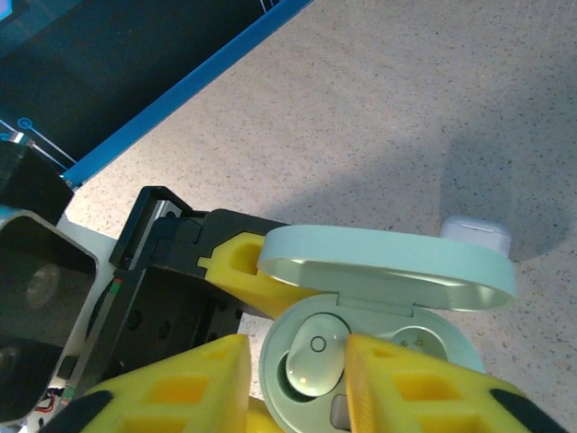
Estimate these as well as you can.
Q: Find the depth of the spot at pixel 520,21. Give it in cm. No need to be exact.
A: 46
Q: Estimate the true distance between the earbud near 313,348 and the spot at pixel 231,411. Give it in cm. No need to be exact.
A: 3
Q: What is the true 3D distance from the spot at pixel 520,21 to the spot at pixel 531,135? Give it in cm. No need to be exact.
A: 19
